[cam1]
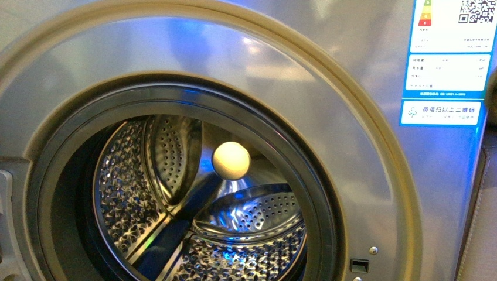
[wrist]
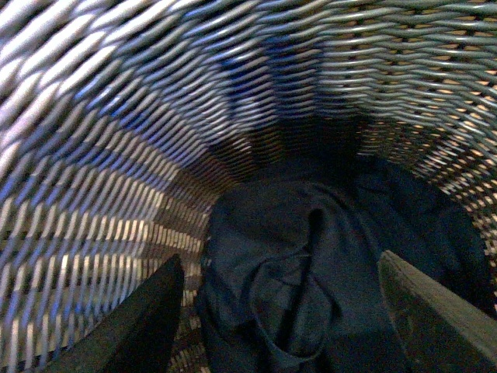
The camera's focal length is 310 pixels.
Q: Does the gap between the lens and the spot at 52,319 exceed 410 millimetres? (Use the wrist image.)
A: no
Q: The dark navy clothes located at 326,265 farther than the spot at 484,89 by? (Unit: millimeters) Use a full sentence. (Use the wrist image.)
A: From the camera, the dark navy clothes located at 326,265 are more distant than the spot at 484,89 by 52 millimetres.
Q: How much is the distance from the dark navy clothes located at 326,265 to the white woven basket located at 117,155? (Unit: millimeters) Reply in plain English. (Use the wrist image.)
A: Straight-line distance, the dark navy clothes located at 326,265 to the white woven basket located at 117,155: 170 millimetres.
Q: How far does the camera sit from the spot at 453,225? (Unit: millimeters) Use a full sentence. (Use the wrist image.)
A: Along the camera's viewing axis, the spot at 453,225 is 265 millimetres out.
